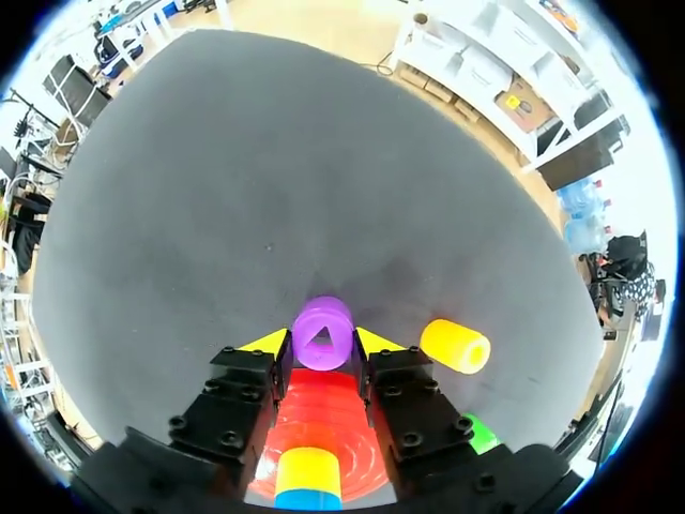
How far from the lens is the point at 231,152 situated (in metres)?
0.167

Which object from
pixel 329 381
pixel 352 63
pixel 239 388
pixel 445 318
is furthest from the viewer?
pixel 352 63

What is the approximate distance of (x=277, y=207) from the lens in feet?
0.536

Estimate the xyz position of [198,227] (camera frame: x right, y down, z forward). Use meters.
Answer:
(-0.104, -0.018, 0.159)

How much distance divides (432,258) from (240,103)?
0.225m

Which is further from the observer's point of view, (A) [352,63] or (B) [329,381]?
(A) [352,63]

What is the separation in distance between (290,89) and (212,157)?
100mm

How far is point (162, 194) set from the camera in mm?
160

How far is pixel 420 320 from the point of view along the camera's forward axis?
15.9 centimetres

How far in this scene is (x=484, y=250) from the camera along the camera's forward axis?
16.9 centimetres

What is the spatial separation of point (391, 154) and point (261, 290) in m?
0.149

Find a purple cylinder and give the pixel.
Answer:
[322, 324]

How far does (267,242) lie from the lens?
16.0cm

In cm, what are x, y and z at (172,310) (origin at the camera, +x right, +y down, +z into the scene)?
(-12.9, 4.9, 14.9)

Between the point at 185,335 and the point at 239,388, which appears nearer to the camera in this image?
the point at 239,388

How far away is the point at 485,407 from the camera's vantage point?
0.150 meters

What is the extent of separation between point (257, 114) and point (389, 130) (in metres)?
0.120

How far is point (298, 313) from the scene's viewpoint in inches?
6.13

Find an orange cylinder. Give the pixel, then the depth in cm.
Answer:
(455, 346), 11.8 cm
